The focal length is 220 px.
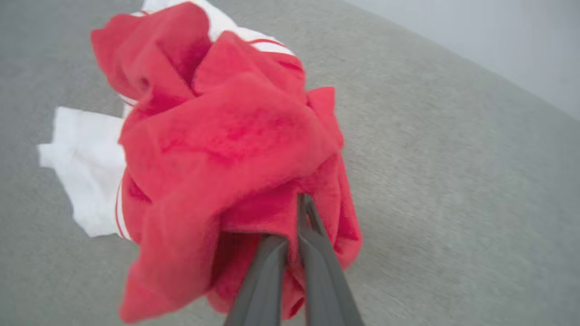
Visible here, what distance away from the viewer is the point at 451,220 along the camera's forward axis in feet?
0.59

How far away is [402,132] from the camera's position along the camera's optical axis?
20.4cm

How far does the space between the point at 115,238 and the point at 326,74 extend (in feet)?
0.74

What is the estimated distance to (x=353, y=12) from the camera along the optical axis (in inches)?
10.81

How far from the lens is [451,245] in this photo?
0.17m

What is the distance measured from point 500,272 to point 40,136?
0.39m

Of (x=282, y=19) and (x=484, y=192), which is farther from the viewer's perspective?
(x=282, y=19)

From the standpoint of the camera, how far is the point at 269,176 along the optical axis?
0.09 m

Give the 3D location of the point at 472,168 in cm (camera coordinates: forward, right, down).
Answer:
(19.9, 16.4, 0.5)

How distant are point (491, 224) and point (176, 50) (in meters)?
0.26

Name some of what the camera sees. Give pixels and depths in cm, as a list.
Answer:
- garment [217, 136]: 8.6 cm

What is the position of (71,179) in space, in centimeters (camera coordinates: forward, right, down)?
(15.2, -15.2, 1.2)

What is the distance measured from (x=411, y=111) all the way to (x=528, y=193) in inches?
5.02

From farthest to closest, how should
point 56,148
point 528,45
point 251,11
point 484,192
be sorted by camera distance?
point 528,45 → point 251,11 → point 484,192 → point 56,148

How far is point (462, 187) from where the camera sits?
0.19m

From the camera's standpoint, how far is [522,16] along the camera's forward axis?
31.6cm

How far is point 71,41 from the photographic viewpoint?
218 mm

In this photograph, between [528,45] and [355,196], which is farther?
[528,45]
